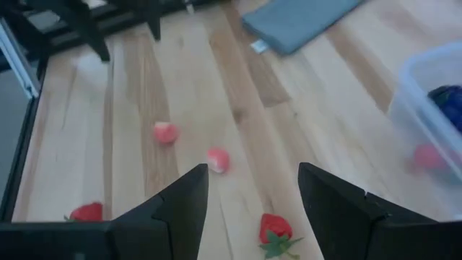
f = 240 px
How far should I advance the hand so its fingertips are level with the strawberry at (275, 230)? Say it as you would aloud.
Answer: eight centimetres
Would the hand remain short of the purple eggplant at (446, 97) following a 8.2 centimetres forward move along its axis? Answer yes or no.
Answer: yes
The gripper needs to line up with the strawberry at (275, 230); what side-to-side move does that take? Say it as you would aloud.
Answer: three centimetres to the right
